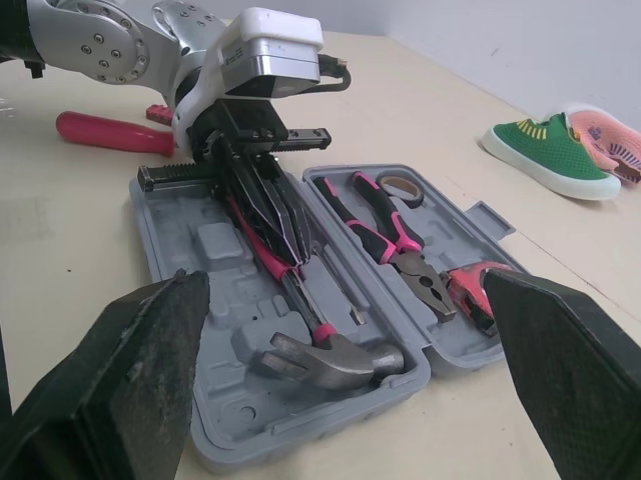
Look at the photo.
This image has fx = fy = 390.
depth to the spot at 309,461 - 0.173m
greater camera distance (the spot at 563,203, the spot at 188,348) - the spot at 563,203
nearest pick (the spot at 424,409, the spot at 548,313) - the spot at 548,313
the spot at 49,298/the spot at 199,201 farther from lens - the spot at 199,201
